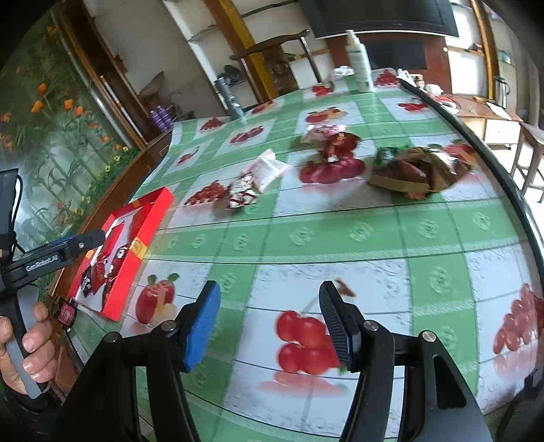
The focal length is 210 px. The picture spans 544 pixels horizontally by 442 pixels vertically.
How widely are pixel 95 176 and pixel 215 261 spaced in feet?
4.405

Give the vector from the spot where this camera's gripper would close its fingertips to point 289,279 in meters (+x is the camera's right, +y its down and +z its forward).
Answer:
(0.017, 0.006, 0.050)

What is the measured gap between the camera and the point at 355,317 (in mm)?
79

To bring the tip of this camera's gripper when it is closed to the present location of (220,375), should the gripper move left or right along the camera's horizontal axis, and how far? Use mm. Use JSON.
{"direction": "left", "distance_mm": 42}

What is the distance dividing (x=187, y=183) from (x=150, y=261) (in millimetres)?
191

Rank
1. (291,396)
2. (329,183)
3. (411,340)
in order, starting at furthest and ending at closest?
(329,183) → (291,396) → (411,340)

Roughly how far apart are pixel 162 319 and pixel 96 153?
1433 mm

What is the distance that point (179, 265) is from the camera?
0.819 ft

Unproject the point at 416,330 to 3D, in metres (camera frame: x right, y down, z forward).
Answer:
(0.104, 0.070, 0.109)

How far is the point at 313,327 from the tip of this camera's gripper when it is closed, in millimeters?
51

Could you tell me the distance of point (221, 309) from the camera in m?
0.186

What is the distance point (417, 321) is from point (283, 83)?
47.43 inches

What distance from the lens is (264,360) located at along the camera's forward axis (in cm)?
14.1

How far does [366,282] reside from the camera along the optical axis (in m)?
0.150

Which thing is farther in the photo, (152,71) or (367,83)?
(152,71)

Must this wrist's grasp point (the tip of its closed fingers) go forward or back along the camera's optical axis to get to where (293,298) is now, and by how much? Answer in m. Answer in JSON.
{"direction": "forward", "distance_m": 0.038}

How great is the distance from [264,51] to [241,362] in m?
1.279

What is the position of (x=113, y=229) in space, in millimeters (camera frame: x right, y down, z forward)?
(-388, -2, 419)

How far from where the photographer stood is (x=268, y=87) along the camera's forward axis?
4.222 feet

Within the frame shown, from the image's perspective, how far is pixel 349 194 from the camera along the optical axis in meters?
0.215

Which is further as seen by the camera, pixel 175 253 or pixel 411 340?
pixel 175 253

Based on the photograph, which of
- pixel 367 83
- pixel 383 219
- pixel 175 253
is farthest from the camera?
pixel 367 83

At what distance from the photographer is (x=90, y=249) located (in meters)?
0.151

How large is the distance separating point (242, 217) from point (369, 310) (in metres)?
0.182

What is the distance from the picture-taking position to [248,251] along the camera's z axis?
221 mm

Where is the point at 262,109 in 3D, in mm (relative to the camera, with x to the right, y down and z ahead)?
(-22, -372, 571)

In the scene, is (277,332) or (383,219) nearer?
(277,332)
